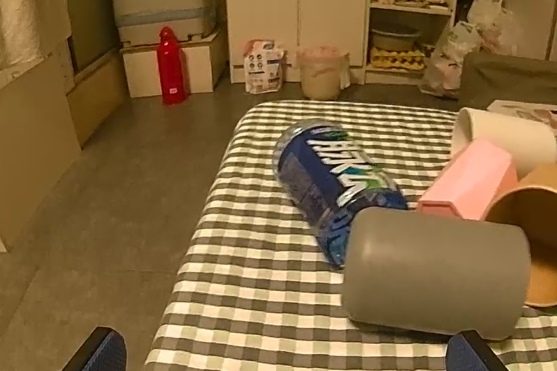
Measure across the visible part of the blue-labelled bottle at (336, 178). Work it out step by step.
True size ≈ 6.1 cm
Opposite edges: (300, 212), (364, 153)
Size in the image = sqrt((364 - 300)^2 + (212 - 153)^2) = 87 px
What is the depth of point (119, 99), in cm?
185.4
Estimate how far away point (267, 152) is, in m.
0.40
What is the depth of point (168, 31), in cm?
166.5
